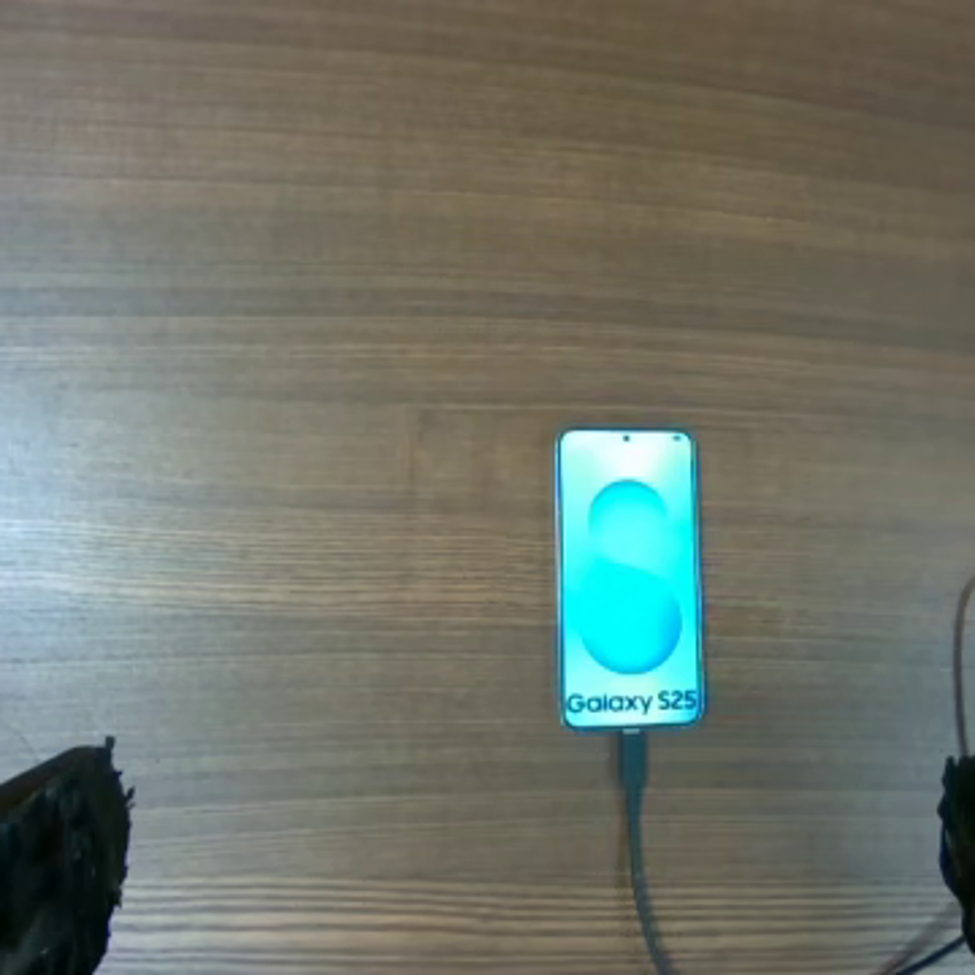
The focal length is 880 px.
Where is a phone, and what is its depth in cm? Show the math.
Location: (624, 469)
Opposite edges: (622, 432), (634, 727)
Apparent span = √((634 − 622)² + (727 − 432)²) = 295 px
Physical span ≈ 14.4 cm
Depth = focal length × physical span / apparent span = 880 × 14.4 / 295 = 43.0 cm
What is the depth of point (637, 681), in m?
0.425
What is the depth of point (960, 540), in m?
0.470
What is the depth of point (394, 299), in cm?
43.7
